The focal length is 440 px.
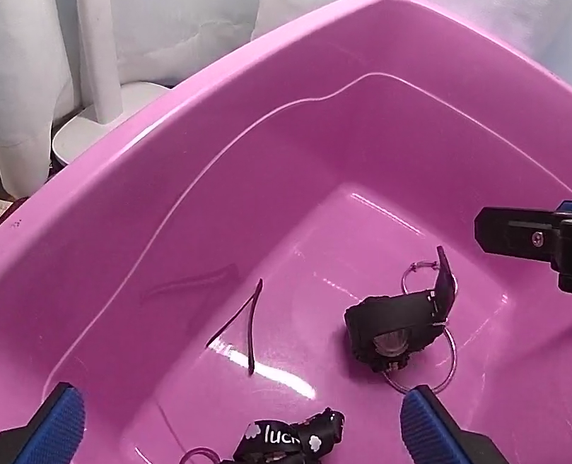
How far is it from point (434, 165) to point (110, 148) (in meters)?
0.272

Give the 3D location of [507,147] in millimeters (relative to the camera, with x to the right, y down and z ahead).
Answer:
(167, -66, 292)

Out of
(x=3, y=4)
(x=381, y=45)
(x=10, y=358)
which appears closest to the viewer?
(x=10, y=358)

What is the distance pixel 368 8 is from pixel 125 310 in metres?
0.229

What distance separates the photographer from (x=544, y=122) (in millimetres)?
263

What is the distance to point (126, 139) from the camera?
0.144 metres

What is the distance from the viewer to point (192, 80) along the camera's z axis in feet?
0.554

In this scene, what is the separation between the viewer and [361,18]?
0.249 metres

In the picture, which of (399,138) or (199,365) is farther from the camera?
(399,138)

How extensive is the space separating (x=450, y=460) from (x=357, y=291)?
0.852 ft

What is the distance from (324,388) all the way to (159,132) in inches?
8.38

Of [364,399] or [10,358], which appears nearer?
[10,358]

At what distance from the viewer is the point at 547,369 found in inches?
9.52

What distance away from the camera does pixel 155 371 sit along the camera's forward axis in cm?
25.0

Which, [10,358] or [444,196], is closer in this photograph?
[10,358]

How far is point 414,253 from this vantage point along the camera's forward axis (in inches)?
14.49

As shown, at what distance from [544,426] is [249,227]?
0.223m

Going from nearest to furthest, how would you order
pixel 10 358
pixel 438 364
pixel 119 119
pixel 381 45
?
1. pixel 10 358
2. pixel 381 45
3. pixel 438 364
4. pixel 119 119

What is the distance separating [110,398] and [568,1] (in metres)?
0.387

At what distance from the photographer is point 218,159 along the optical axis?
201mm

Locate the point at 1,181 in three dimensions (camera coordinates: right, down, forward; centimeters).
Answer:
(-25.6, -5.1, 33.3)

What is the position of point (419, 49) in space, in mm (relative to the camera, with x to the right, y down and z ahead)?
(99, -134, 287)

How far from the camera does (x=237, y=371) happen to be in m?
0.285
